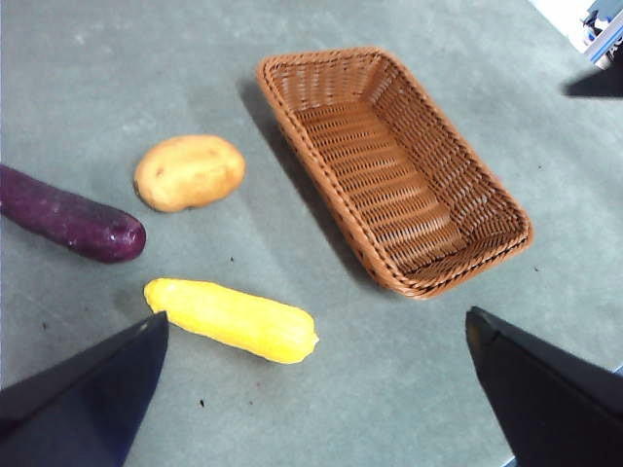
Input: Which sits in front relative to the camera, the surface at column 568, row 425 or the yellow vegetable near column 235, row 319?
A) the yellow vegetable near column 235, row 319
B) the surface at column 568, row 425
Output: B
Input: Which has the larger distance to the camera, the surface at column 518, row 71 or the surface at column 189, row 374?
A) the surface at column 189, row 374
B) the surface at column 518, row 71
Output: B
Input: Depth to the surface at column 473, row 196, please.
A) 1161 mm
B) 476 mm
C) 743 mm
Output: B
Input: What is the distance between the camera and the surface at column 416, row 201?
A) 682 mm
B) 487 mm
Output: B
Input: Tell me how far into the scene the surface at column 15, row 132 sits, measured from the camera.
A) 387 mm
B) 227 mm
Output: A
Input: What depth does the camera see the surface at column 5, row 174 at?
A) 231 mm
B) 333 mm
Output: B
